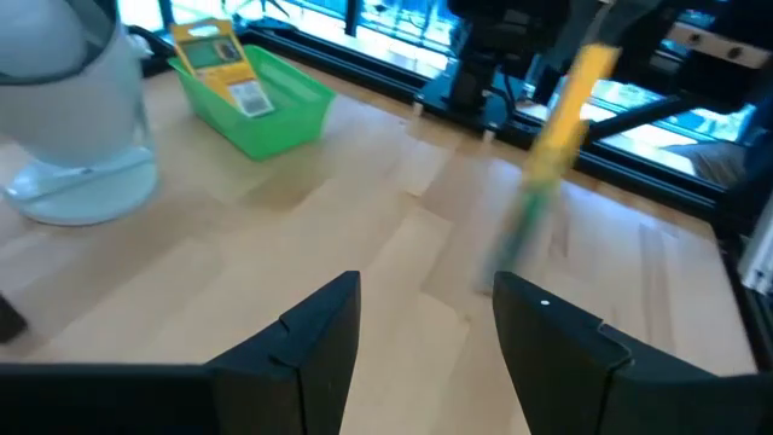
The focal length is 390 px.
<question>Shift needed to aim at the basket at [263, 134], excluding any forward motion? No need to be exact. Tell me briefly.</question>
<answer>14 cm left and 0 cm up in the gripper frame.</answer>
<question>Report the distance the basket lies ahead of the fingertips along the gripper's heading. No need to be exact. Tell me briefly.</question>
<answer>29 cm in the pointing direction.</answer>
